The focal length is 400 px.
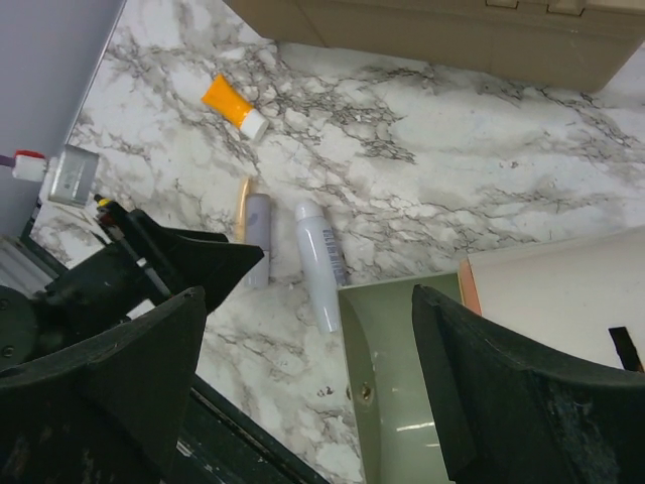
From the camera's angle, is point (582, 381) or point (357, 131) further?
point (357, 131)

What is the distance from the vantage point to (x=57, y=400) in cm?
6.7

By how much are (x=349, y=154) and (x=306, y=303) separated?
0.188 m

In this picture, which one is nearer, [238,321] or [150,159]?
[238,321]

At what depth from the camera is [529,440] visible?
6.6cm

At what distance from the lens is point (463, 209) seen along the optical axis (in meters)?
0.430

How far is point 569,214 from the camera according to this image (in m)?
0.393

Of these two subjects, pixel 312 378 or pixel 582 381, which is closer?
pixel 582 381

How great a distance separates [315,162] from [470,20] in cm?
23.3

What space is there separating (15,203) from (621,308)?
865mm

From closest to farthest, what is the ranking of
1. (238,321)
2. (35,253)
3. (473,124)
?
(473,124) → (238,321) → (35,253)

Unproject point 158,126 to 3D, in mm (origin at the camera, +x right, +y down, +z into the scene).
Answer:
(-251, -178, 591)

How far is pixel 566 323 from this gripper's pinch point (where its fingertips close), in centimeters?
12.7

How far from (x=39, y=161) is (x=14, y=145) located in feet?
1.623

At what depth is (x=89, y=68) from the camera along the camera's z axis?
68.5 cm

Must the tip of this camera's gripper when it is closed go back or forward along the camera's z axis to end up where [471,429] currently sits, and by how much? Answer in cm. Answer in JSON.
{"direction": "back", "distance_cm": 5.6}

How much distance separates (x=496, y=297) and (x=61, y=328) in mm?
280

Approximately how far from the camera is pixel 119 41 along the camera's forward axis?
2.077 ft

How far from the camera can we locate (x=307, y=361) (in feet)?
1.585

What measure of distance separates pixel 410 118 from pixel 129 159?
0.430 m

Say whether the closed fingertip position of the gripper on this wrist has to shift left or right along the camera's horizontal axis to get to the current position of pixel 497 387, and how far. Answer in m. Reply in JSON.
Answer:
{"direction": "right", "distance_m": 0.040}

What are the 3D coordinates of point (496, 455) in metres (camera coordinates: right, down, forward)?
(0.035, 0.043, 0.079)

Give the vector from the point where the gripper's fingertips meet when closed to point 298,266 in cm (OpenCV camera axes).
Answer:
(-2.8, 0.8, 34.6)

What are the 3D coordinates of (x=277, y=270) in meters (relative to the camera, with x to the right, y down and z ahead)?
(-0.061, 0.033, 0.505)

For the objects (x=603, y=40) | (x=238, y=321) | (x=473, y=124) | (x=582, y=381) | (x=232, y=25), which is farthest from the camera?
(x=232, y=25)

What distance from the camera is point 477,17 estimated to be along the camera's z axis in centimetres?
28.5

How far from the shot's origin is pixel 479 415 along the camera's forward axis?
0.088 m
